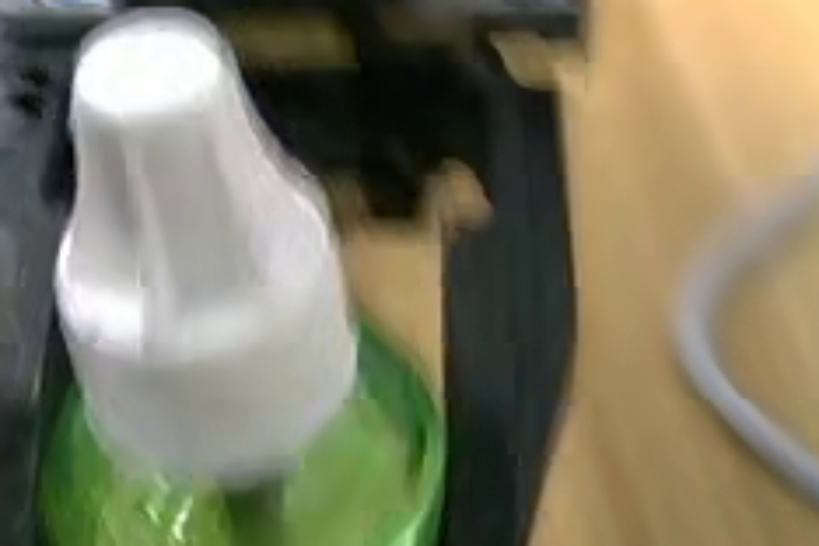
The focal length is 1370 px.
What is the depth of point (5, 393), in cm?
15.5
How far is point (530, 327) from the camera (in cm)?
15.8
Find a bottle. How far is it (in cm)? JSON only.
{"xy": [246, 453], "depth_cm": 12.2}
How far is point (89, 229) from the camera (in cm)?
10.8
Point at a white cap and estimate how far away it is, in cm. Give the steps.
Pixel: (201, 278)
Endpoints: (56, 273), (327, 220)
Size in pixels = √((327 - 56)² + (273 - 220)²) = 276 px
True size ≈ 2.3 cm
Distance from the camera = focal length · true size / size in pixels = 1370 · 2.3 / 276 = 11.4 cm
